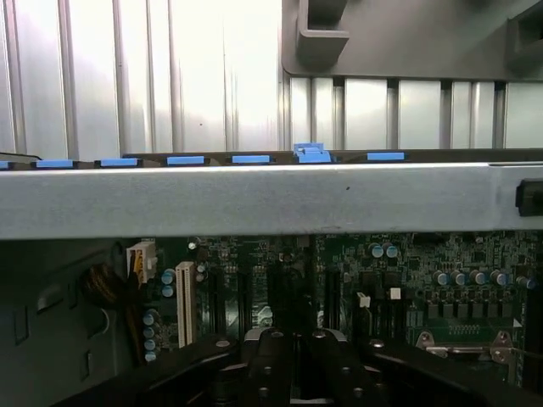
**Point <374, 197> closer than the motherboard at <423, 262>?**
Yes.

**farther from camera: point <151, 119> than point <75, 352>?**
Yes.

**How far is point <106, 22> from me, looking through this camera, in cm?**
23.8

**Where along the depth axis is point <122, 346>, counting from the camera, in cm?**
22.4

